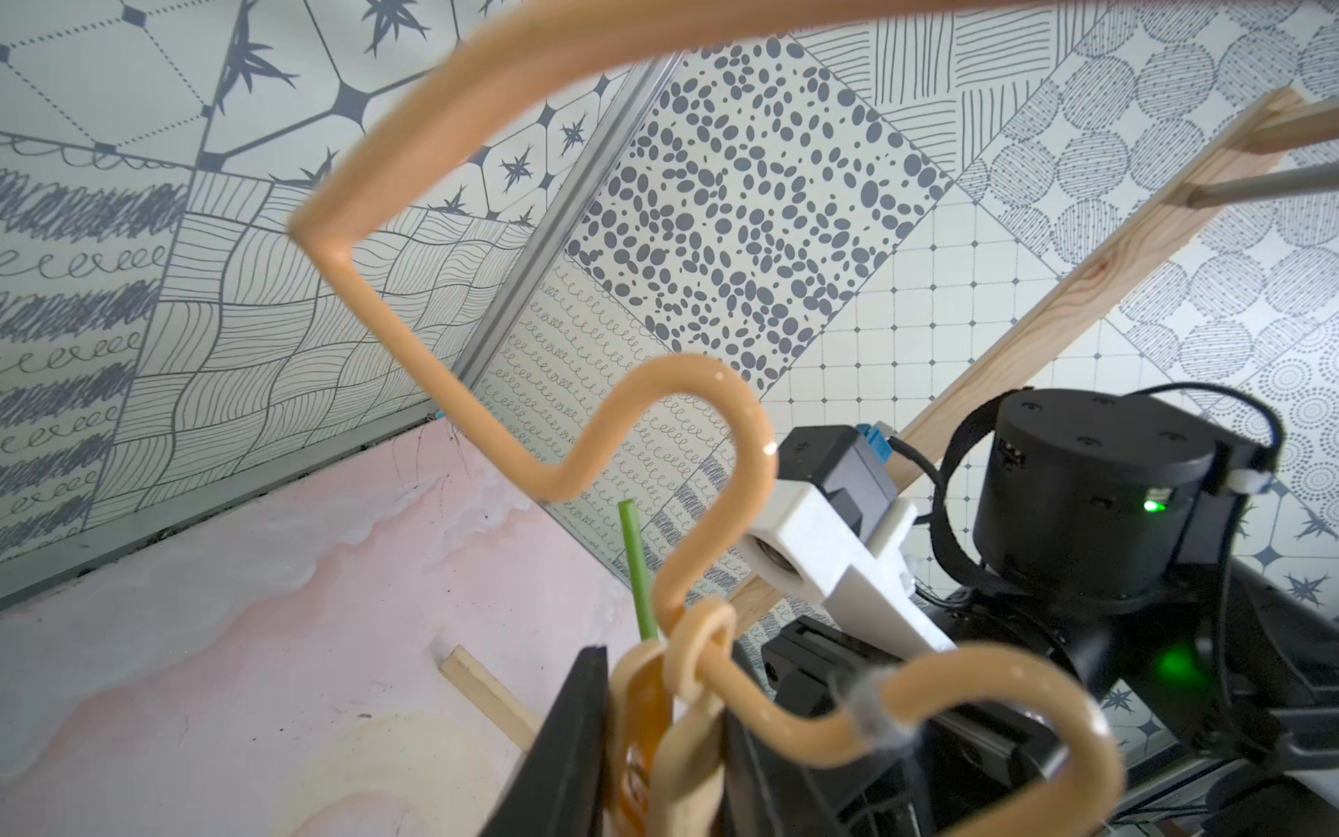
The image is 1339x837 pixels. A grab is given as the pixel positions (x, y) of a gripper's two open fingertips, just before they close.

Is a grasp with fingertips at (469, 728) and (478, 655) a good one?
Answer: Yes

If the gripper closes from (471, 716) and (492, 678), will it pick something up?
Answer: Yes

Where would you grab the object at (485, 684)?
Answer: [[461, 722], [506, 681]]

